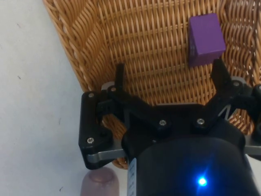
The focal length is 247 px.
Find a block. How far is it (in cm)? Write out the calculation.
Location: (206, 39)
Opposite edges: (199, 15), (208, 63)
Span in the image = √((208 - 199)² + (63 - 15)²) = 49 px
Physical span ≈ 5.7 cm
Distance = focal length · physical span / span in the image = 247 · 5.7 / 49 = 28.7 cm
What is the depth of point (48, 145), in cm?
39.1
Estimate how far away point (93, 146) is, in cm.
14.0
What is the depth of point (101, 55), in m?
0.272
